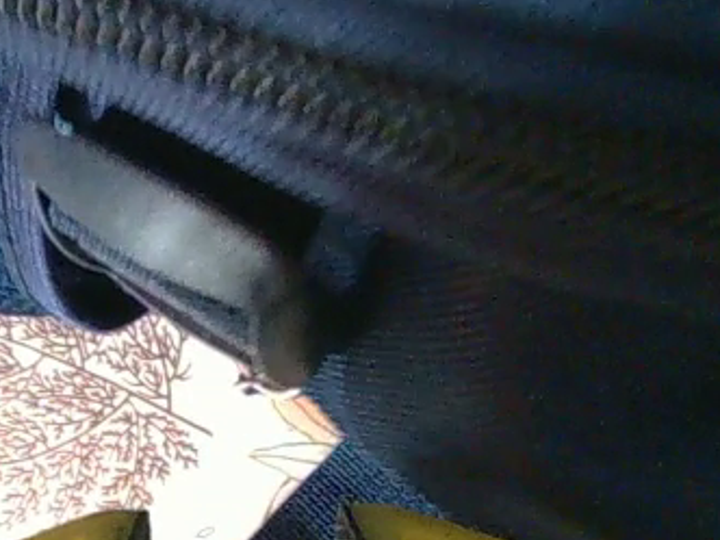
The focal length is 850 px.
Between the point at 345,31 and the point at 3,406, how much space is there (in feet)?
0.457

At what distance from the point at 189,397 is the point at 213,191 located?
10.0cm

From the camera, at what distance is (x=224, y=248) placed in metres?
0.069

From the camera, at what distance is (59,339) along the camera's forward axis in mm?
165

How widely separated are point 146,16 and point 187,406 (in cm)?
11.8

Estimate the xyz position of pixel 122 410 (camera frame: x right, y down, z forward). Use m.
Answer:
(-0.047, 0.028, 0.163)

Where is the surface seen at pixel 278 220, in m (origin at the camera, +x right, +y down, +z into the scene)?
(-0.007, -0.004, 0.070)

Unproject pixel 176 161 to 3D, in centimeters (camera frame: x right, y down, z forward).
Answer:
(-1.5, -0.9, 7.0)

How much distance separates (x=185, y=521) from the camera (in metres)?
0.160

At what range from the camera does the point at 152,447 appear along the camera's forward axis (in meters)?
0.162

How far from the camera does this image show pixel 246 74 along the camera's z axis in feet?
0.179

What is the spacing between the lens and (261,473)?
16.0 centimetres

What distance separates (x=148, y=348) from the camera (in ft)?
0.537

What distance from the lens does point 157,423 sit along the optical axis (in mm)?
162

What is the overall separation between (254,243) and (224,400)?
0.321 ft

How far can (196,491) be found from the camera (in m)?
0.161
